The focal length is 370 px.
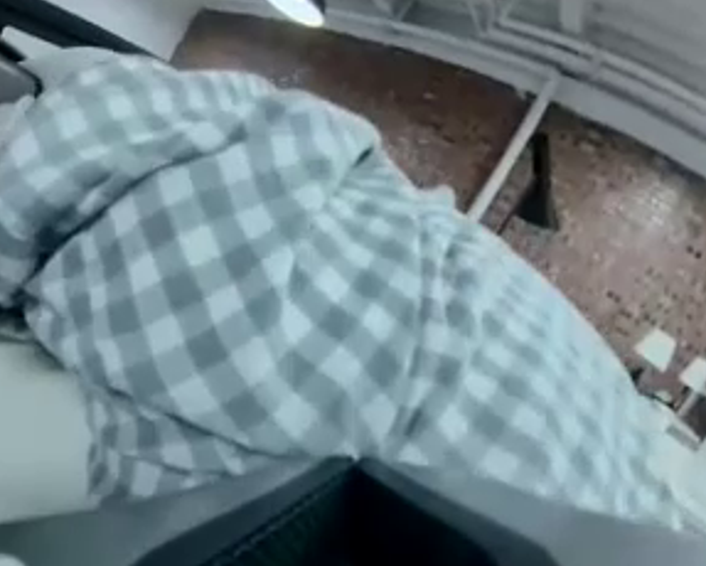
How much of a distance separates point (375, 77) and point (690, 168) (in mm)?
2918

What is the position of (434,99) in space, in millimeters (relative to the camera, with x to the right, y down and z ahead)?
(744, -1683, 3162)

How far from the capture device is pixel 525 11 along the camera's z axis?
2495 millimetres

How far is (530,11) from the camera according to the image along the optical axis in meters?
2.454

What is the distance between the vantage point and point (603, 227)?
245.2 cm

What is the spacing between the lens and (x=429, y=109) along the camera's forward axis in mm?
3184

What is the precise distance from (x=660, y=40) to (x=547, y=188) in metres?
2.438

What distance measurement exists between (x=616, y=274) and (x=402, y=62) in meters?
2.737

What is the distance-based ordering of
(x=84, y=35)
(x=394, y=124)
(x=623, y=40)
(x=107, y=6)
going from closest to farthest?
(x=84, y=35), (x=623, y=40), (x=394, y=124), (x=107, y=6)

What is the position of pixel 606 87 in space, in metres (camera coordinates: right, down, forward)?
(2.007, -1.551, 2.402)

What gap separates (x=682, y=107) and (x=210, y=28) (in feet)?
20.071

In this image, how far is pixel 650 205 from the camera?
228.2 centimetres

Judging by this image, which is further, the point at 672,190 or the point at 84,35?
the point at 672,190

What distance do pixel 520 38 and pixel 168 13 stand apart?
17.016 ft

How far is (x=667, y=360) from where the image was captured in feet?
5.352

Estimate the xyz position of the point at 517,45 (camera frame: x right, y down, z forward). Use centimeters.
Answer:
(130.6, -188.5, 250.7)

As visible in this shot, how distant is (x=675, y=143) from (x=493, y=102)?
150.5 centimetres

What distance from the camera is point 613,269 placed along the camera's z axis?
94.75 inches

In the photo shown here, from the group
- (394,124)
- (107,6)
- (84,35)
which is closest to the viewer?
(84,35)

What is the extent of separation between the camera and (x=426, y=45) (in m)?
3.184

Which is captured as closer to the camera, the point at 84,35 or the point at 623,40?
the point at 84,35

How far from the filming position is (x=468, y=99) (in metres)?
3.007

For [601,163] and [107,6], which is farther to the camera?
[107,6]
